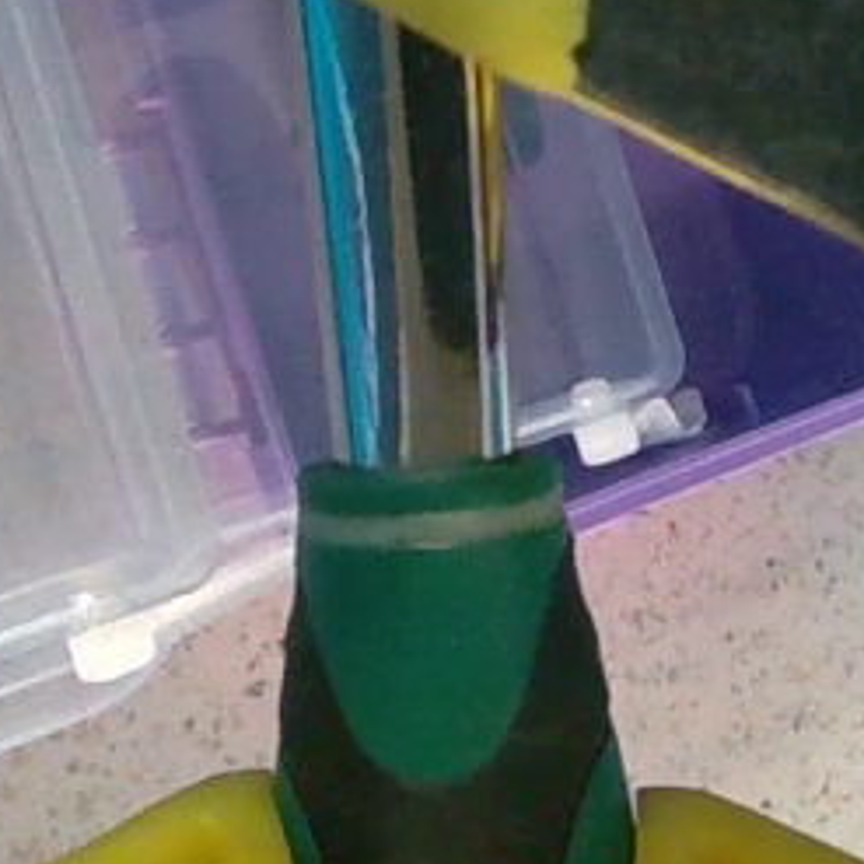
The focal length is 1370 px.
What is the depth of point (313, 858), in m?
0.08
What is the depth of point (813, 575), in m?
0.33
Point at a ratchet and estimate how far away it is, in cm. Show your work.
Pixel: (425, 617)
Opposite edges: (299, 596), (582, 596)
Apparent size = 582 − 299 = 283 px
True size ≈ 1.6 cm
Depth = focal length × true size / apparent size = 1370 × 1.6 / 283 = 7.7 cm
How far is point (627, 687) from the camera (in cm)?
31.0
